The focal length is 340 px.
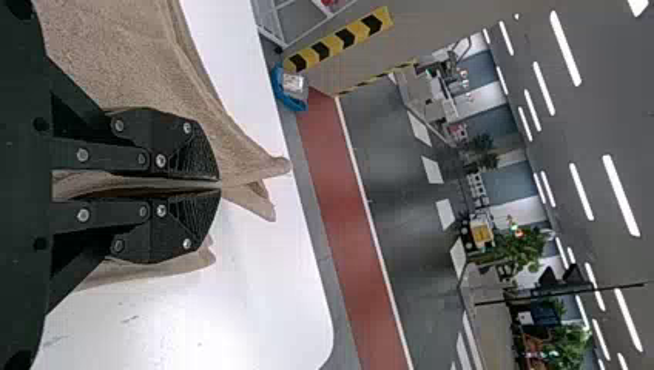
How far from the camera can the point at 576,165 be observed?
7069 millimetres

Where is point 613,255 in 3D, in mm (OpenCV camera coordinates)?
(5525, 1408, 6523)

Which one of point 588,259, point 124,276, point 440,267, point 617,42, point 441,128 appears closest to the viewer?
point 124,276

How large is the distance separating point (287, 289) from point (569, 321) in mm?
14940

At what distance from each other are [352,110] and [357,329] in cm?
222.9

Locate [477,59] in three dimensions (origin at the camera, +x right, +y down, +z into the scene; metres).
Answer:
(5.982, -5.121, 13.711)

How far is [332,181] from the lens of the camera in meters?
2.606

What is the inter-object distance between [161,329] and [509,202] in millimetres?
16097

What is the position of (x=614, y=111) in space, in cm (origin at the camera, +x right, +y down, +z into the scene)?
(372.3, -94.7, 437.2)

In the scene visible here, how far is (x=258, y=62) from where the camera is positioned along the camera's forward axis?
0.505 m

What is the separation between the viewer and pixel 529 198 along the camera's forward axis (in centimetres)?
1398.4

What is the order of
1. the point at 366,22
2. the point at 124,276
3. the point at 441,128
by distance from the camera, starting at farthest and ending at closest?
the point at 441,128
the point at 366,22
the point at 124,276

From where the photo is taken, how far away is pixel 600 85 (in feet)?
14.857

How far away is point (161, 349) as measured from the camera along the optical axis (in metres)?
0.254

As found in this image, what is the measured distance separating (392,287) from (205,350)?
2.984 m

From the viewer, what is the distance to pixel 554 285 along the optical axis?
18.125ft

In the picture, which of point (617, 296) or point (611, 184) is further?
point (617, 296)

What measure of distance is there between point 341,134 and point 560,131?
21.960ft

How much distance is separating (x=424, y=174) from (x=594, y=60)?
9.931ft

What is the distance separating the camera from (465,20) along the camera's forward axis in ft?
7.637

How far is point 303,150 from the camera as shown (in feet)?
7.580

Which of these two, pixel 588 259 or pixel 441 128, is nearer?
pixel 588 259
